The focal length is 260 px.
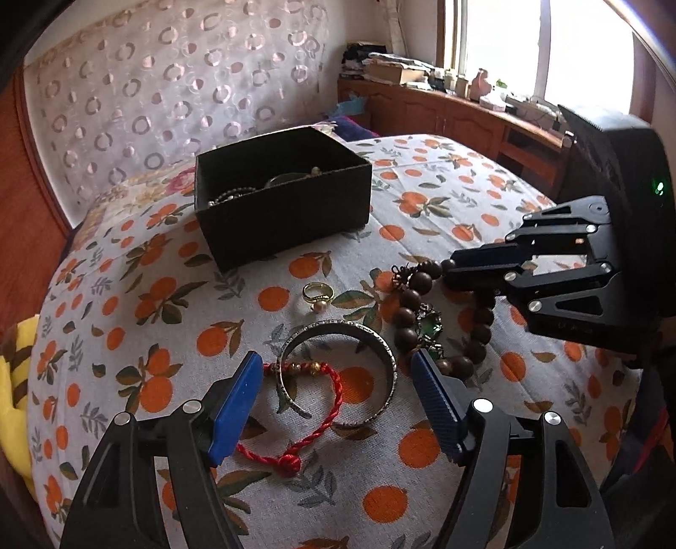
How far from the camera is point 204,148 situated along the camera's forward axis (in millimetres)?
1671

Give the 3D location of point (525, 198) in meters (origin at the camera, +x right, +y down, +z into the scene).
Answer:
(0.251, -0.105, 0.273)

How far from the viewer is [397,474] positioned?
0.096 metres

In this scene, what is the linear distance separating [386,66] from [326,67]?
0.609 m

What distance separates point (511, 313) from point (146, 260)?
12.34 inches

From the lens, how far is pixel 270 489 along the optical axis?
9.0 centimetres

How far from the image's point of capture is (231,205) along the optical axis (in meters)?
0.151

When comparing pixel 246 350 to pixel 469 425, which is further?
pixel 246 350

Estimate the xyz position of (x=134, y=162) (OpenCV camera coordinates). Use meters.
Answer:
(-1.521, -0.872, 1.378)

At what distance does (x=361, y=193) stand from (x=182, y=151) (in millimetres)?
2045

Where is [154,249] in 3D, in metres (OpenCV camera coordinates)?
(-0.181, -0.027, 0.210)

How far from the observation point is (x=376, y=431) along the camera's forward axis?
11.2 centimetres

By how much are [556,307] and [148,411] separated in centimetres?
23.6

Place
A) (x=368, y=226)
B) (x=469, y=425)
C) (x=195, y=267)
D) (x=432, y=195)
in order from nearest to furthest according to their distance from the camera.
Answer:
(x=469, y=425) → (x=195, y=267) → (x=368, y=226) → (x=432, y=195)

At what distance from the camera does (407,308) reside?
0.149 meters

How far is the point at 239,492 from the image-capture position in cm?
8.7

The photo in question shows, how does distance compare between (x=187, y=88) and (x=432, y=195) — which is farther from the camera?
(x=187, y=88)

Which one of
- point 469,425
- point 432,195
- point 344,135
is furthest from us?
point 344,135

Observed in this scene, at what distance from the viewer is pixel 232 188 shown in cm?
25.9

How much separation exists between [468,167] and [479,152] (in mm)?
1119

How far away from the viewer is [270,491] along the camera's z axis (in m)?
0.089

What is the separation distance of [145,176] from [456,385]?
4.879 ft

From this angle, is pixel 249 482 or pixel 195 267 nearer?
pixel 249 482
